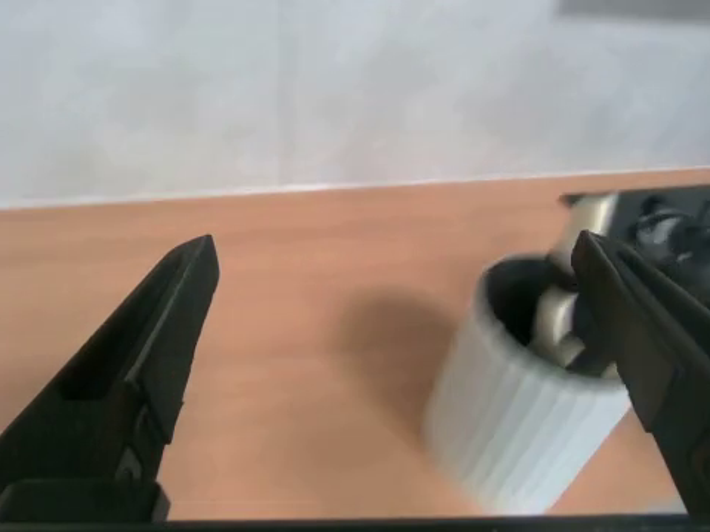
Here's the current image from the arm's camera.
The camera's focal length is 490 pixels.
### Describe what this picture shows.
Two black gripper fingers reach over a wooden surface where a ribbed white cup has something in it, with dark objects to the right and a pale grey surface behind.

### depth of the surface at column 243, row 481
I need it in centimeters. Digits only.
44.5

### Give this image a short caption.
Robot gripper near a ribbed white cup

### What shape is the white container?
It is roughly cylindrical, with a round open top and ridged sides.

